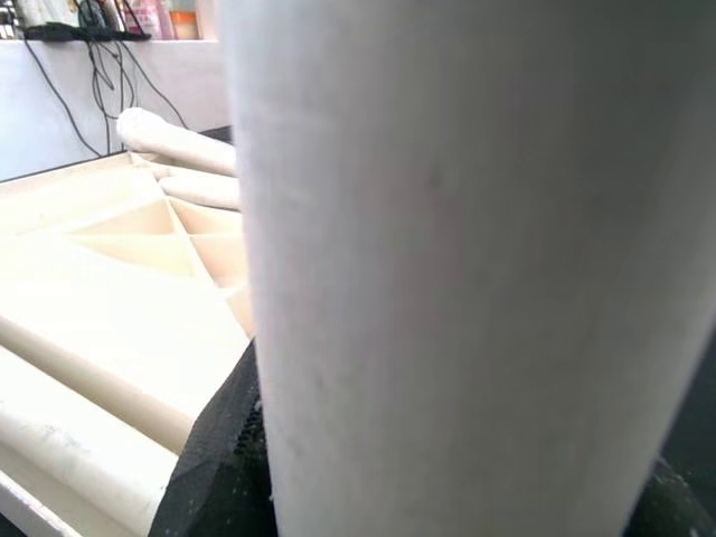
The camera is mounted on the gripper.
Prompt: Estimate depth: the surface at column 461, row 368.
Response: 5.0 cm

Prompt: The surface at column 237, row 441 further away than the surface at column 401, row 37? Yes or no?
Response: yes

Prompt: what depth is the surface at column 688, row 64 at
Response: 3.9 cm

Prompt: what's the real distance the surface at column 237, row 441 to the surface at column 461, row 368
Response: 3.3 cm

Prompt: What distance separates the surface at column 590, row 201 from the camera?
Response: 4.3 cm

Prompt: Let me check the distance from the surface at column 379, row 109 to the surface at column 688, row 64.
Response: 2.6 cm

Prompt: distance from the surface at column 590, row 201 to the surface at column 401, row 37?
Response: 2.3 cm

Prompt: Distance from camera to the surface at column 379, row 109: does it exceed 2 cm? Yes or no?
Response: yes

